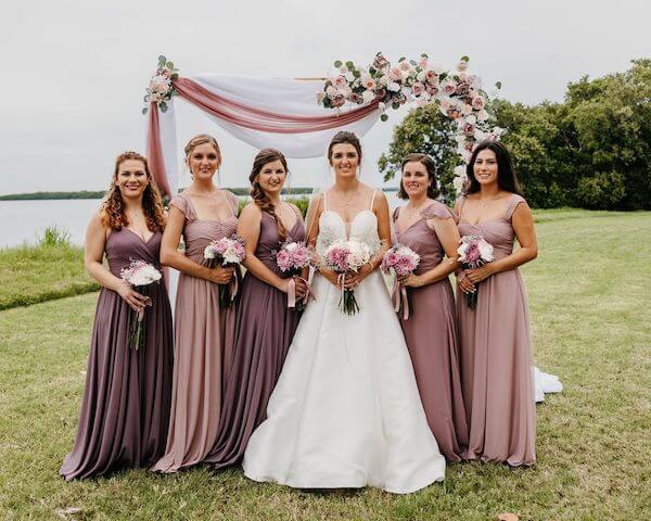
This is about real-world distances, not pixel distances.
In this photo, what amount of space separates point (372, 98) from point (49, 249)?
46.3 feet

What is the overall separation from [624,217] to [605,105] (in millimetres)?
9297

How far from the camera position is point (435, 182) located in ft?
17.2

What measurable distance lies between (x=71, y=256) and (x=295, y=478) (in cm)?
1455

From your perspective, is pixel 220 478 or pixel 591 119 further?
pixel 591 119

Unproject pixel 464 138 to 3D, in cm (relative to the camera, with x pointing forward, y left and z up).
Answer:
(607, -146, 128)

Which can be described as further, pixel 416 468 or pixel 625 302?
pixel 625 302

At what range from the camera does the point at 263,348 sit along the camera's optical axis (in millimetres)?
4906

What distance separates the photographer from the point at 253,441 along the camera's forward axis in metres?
4.79

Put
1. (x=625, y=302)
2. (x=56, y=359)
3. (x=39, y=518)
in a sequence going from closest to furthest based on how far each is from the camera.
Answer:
1. (x=39, y=518)
2. (x=56, y=359)
3. (x=625, y=302)

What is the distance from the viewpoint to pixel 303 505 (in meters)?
4.22

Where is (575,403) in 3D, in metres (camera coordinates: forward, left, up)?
(6.31, -2.72, -1.55)

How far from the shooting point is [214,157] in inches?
192

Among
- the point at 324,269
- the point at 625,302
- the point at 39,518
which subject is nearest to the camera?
the point at 39,518

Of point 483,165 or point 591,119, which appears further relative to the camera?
point 591,119

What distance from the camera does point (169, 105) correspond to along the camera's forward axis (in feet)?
18.9

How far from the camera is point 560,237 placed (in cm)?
2320

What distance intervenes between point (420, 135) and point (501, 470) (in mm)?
25734

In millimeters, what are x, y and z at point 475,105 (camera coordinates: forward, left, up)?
(5992, -1549, 1594)

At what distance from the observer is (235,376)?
16.2 ft

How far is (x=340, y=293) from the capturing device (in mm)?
4875

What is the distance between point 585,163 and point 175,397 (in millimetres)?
41089

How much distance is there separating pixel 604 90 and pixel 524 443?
41.4 m
